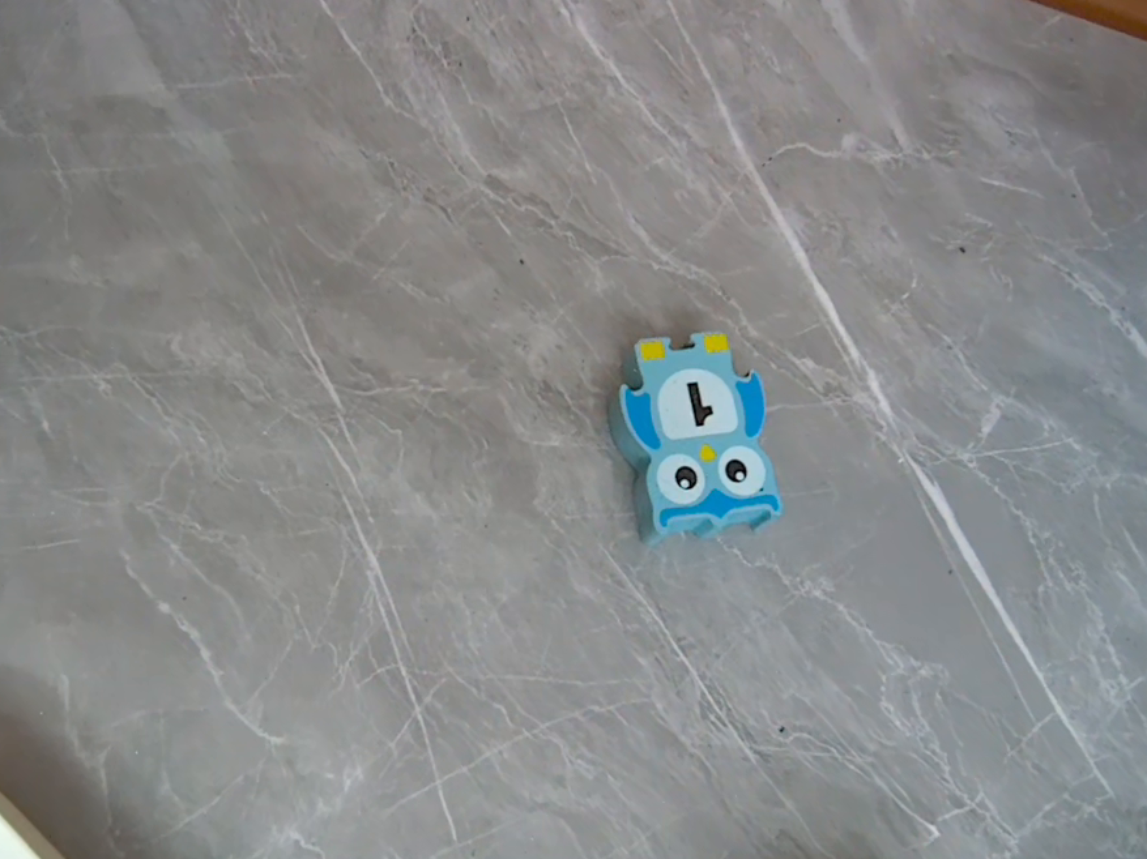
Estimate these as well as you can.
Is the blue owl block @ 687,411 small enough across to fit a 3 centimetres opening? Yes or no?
No.
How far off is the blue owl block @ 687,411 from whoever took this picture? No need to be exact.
0.32 metres.
